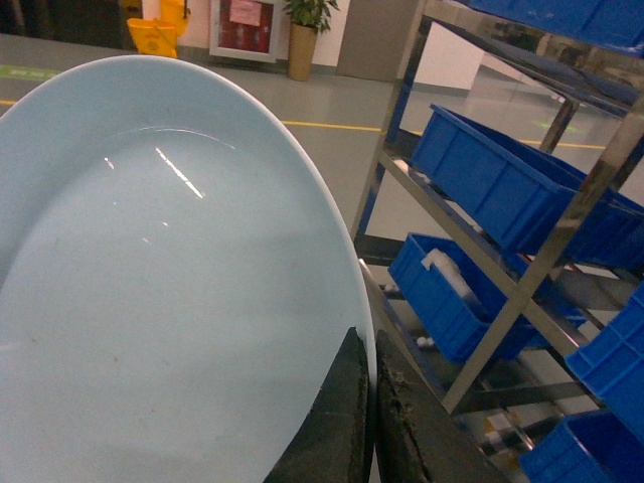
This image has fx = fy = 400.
Question: Estimate the distance between the camera and the pale blue tray at 170,283. Report lengths in centimetres. No need to be exact.
Answer: 13 cm.

Question: Please identify which of the shelf at 539,262 and the surface at 15,238 is nearest the camera.
Answer: The surface at 15,238.

Question: The surface at 278,208: less than 19 cm from camera?
Answer: Yes.

